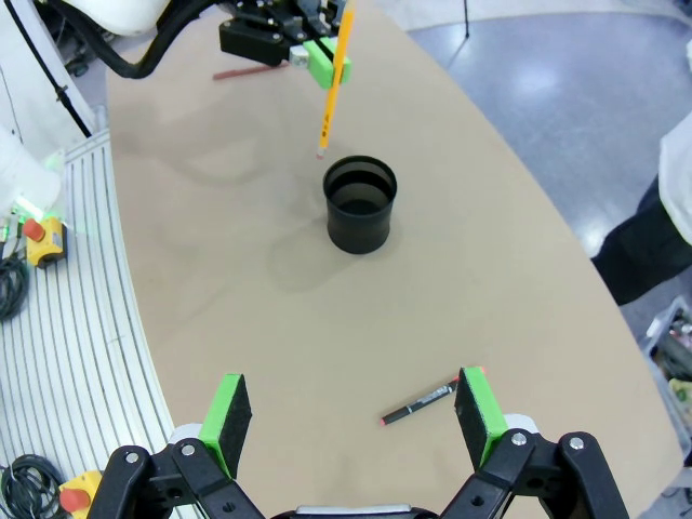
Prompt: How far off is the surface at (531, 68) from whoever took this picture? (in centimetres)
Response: 201.9 centimetres.

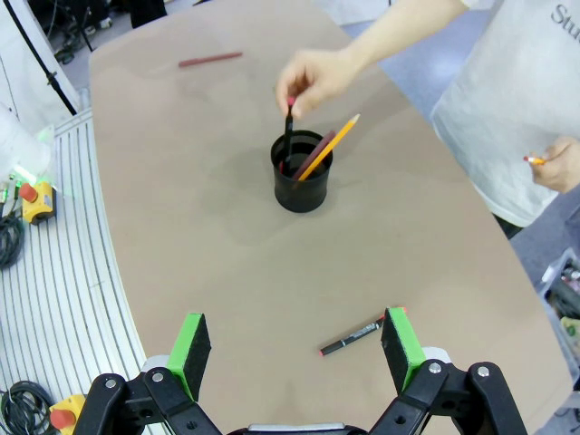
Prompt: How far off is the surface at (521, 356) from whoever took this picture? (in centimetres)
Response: 40.4 centimetres.

